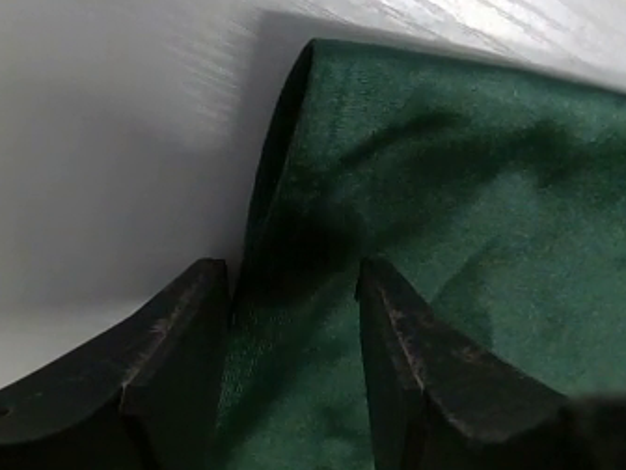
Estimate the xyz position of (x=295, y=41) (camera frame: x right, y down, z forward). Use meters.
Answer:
(-0.003, -0.035, 0.131)

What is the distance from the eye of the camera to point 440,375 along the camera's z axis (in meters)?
0.086

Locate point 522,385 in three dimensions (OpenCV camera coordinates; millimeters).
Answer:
(24, 17, 83)

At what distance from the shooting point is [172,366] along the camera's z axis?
3.91 inches

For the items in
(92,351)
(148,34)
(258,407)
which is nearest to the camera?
(92,351)

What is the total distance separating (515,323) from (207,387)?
9.0cm

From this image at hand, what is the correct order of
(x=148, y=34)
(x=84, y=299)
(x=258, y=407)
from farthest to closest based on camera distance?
1. (x=258, y=407)
2. (x=84, y=299)
3. (x=148, y=34)

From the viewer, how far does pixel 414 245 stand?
16.4cm

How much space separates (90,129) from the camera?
0.127 meters

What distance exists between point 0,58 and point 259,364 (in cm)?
8.5

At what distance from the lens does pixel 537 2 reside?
144mm

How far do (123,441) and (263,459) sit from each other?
0.108 meters

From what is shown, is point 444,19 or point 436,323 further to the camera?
point 444,19

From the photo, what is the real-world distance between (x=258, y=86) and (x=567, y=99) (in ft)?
0.220

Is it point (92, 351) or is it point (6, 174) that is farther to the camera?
point (6, 174)

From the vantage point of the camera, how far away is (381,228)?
0.519ft

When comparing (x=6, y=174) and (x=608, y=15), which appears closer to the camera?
(x=6, y=174)

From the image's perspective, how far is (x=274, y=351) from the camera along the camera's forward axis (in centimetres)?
16.5

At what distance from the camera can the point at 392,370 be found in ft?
0.308

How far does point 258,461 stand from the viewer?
0.181 meters

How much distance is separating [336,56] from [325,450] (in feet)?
0.333

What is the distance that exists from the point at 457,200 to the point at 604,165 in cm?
3.7

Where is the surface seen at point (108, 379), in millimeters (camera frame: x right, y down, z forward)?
(-24, 17, 86)
